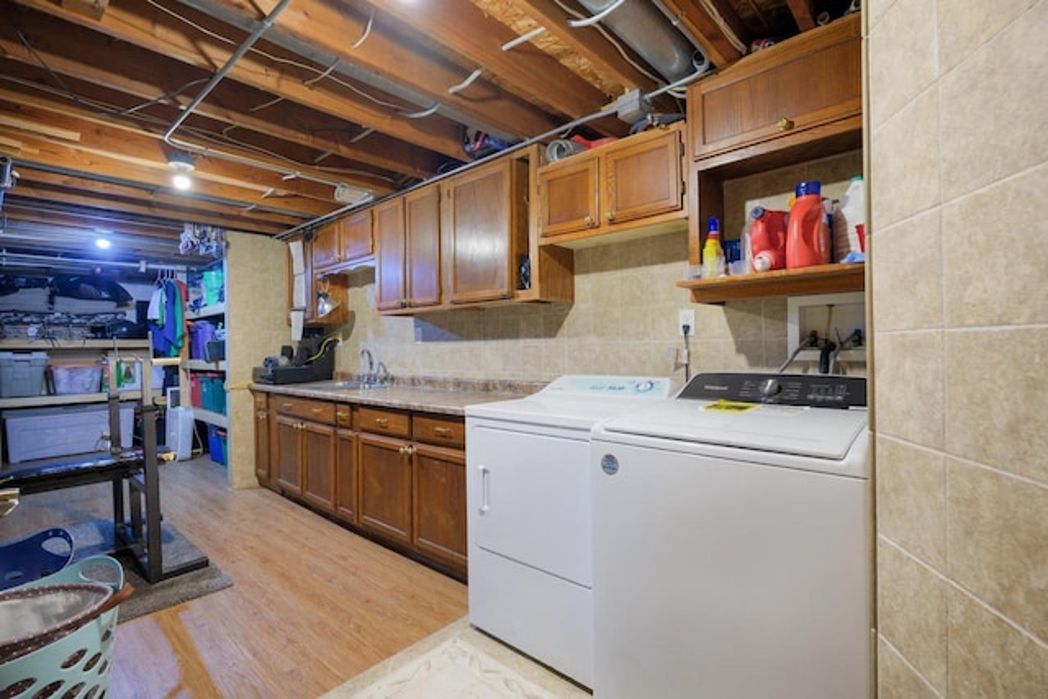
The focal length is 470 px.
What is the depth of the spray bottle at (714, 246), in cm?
181.0
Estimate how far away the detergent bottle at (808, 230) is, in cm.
159.1
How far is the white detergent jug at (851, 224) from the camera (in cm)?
157.7
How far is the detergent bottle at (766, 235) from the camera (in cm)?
168.8
